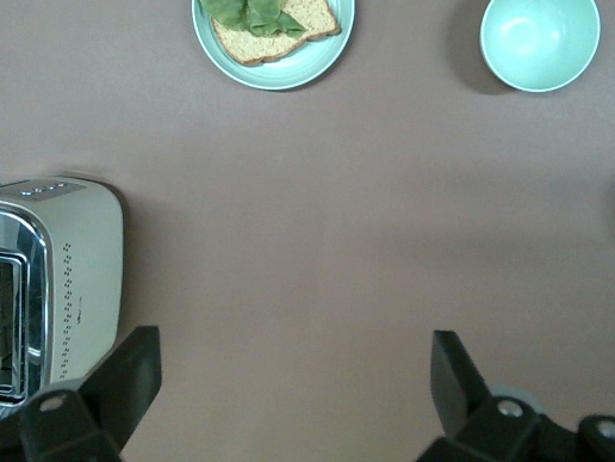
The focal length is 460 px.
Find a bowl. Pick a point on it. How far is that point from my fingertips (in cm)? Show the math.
Where the fingertips would meet: pixel (296, 355), depth ≈ 16.4 cm
Bowl: pixel (540, 25), depth ≈ 56.9 cm
Forward = object depth - fingertip depth = 56.9 - 16.4 = 40.5 cm
Right of the fingertips ≈ 27.7 cm
Down from the fingertips ≈ -25.4 cm
Distance = sqrt(forward^2 + right^2 + down^2) = sqrt(40.5^2 + 27.7^2 + (-25.4)^2) = 55.3 cm
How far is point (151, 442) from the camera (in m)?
0.673
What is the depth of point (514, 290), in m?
0.621
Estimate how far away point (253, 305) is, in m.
0.639
